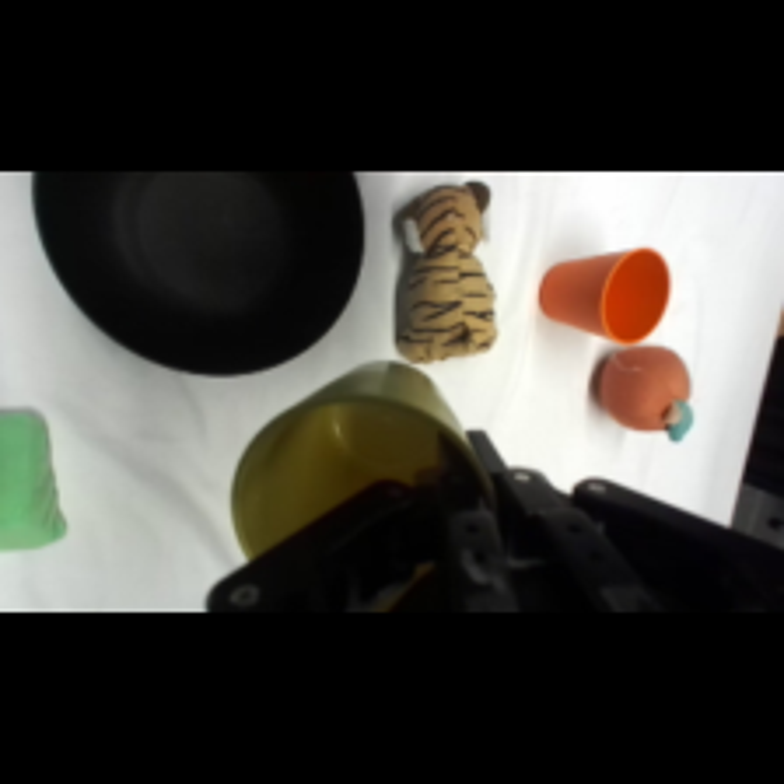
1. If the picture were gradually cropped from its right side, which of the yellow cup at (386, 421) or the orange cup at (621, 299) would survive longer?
The yellow cup.
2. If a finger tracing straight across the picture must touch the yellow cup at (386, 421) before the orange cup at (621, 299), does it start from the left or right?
Left.
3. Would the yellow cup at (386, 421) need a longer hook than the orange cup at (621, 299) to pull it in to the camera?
No.
